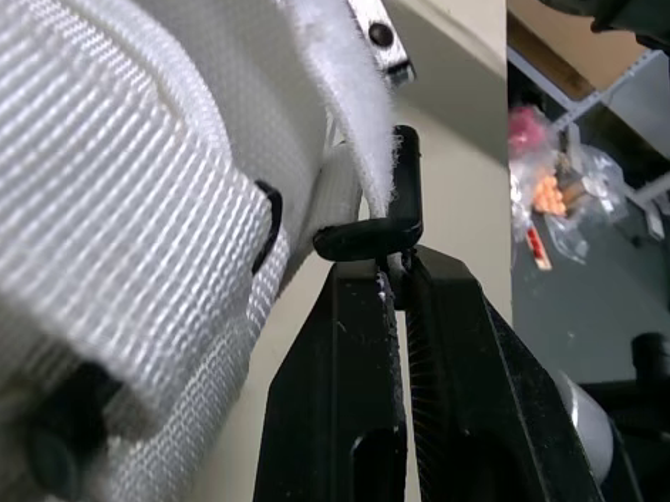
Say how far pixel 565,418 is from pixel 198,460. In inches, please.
1.9 inches
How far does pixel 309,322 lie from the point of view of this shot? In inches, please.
2.9 inches
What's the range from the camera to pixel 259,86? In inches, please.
3.1 inches
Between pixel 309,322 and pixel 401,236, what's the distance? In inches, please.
0.8 inches
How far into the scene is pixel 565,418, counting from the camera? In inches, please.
2.5 inches
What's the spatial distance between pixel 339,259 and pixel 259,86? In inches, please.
1.1 inches
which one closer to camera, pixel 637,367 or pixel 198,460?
Pixel 198,460
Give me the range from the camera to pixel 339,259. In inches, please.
3.4 inches
